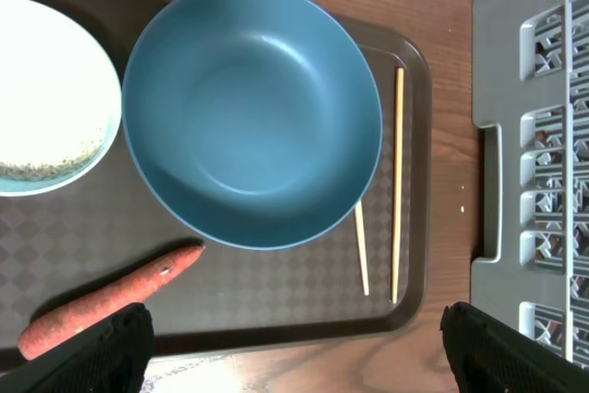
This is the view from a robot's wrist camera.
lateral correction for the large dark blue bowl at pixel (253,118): Left.
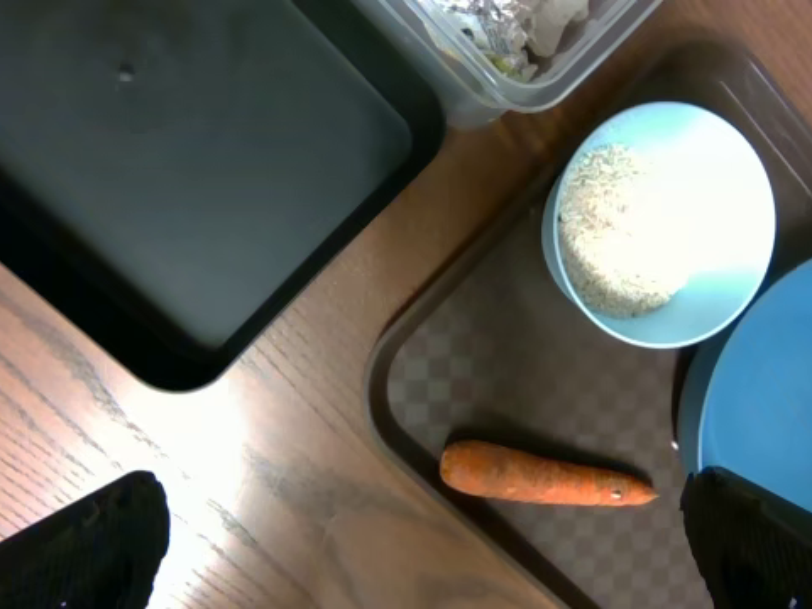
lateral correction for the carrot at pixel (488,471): Right.
